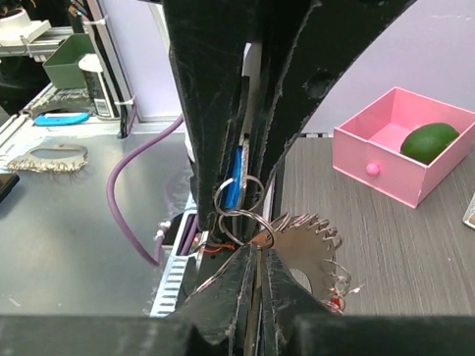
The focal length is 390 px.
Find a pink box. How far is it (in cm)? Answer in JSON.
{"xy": [366, 143], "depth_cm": 53.9}
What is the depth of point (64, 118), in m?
0.801
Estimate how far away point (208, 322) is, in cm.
7.6
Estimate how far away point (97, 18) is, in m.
0.627
